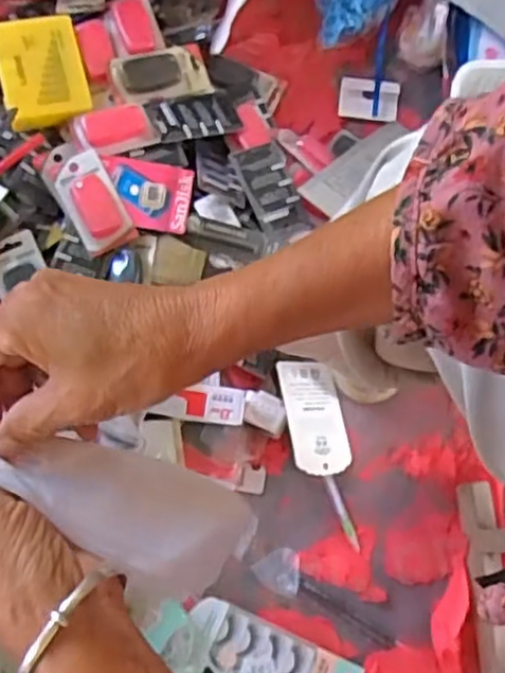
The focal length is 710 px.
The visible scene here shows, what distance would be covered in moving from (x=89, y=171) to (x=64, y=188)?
0.032m

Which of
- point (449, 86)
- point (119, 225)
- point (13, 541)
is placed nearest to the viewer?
point (13, 541)

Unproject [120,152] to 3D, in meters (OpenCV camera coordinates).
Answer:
(-0.145, -0.200, 0.787)

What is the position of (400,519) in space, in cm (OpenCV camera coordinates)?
(15.8, 19.6, 75.9)

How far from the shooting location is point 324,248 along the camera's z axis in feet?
1.020

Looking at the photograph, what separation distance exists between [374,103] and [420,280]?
2.132 feet

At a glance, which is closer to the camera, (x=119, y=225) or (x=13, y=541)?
(x=13, y=541)

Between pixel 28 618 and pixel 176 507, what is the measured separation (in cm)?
8.9

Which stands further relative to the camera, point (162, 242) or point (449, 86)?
point (449, 86)

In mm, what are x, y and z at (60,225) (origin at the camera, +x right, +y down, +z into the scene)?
(-208, -119, 773)

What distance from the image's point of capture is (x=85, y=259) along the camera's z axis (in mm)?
751

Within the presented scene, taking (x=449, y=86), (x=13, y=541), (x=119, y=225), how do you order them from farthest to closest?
1. (x=449, y=86)
2. (x=119, y=225)
3. (x=13, y=541)

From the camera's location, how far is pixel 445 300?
1.001 feet

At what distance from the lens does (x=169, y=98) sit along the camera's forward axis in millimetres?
816

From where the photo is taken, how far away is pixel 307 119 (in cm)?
88.5

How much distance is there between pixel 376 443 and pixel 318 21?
0.538 metres

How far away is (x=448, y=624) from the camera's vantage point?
0.705 metres

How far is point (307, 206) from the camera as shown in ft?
2.651

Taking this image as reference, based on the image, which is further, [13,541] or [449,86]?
[449,86]

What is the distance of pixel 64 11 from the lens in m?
0.842

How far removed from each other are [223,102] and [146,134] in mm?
106

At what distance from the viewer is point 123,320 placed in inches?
11.62

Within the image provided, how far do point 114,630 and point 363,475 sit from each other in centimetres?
51.0
